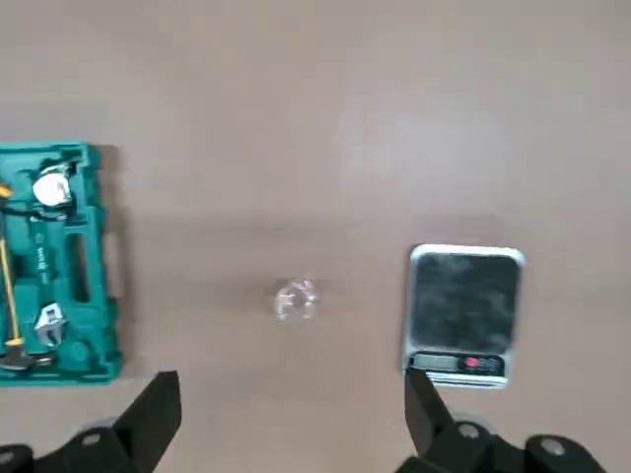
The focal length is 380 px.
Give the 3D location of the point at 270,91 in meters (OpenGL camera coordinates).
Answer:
(-0.062, 0.199, -0.515)

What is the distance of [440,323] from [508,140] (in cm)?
26.2

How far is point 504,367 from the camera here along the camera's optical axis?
0.528m

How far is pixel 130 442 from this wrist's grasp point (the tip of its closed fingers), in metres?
0.067

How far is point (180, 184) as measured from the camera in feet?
1.778

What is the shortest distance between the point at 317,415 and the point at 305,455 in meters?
0.072

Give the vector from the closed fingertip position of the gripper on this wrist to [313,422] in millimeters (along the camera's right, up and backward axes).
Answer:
(3, -226, -424)

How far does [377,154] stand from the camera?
1.701ft

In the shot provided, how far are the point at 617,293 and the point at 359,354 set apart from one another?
367 millimetres

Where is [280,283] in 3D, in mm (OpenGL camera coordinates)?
(-53, -65, -554)

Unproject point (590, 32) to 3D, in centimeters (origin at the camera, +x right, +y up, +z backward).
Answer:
(34.5, 26.0, -47.9)

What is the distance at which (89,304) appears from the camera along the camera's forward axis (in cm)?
53.5

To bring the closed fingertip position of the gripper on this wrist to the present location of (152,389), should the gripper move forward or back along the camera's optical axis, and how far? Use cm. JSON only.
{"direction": "back", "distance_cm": 3.5}

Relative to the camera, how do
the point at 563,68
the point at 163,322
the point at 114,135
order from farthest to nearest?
the point at 163,322 > the point at 114,135 > the point at 563,68

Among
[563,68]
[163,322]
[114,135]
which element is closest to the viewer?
[563,68]

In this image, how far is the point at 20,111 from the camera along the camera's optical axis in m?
0.542

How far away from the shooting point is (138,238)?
21.92 inches

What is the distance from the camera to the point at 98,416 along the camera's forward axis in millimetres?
601

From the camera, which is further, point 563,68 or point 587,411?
point 587,411

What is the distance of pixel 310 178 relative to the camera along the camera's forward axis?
1.738 feet

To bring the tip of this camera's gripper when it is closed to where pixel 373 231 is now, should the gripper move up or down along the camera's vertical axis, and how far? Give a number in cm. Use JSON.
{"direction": "up", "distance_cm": 6.5}

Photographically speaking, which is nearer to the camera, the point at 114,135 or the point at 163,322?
the point at 114,135

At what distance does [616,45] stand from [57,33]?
738 millimetres

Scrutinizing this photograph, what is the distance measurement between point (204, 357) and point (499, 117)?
538mm

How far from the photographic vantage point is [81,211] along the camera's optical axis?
523 millimetres

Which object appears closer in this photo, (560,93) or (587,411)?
(560,93)

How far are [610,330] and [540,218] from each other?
0.623 feet
